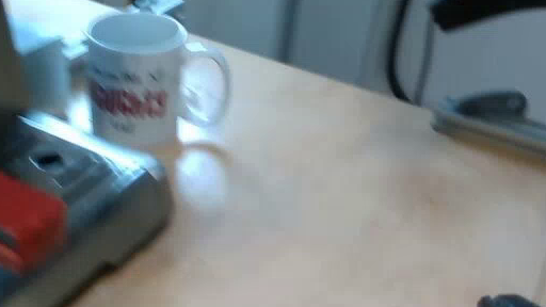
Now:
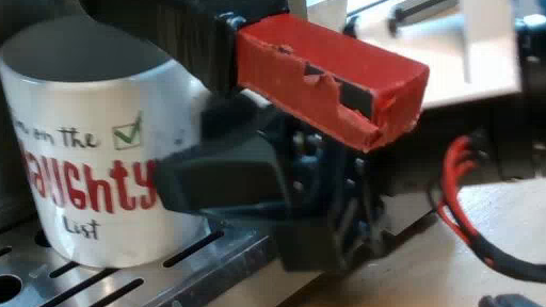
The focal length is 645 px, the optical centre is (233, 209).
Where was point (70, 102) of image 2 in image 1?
out of view
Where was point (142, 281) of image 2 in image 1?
out of view
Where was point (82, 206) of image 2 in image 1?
out of view
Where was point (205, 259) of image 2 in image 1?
out of view
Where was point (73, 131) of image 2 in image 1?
out of view
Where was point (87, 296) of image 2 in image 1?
out of view
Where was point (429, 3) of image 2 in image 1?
hidden
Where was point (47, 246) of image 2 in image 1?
out of view
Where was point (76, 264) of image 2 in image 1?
out of view
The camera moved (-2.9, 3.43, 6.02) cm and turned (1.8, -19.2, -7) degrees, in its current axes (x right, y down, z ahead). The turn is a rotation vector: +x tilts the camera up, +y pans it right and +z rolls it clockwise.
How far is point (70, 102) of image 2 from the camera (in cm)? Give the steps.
Match in image 1: out of view, so can't triangulate
Depth by eye ≈ 25.3 cm
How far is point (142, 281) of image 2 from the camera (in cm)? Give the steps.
Match in image 1: out of view, so can't triangulate
Depth by eye ≈ 29.7 cm
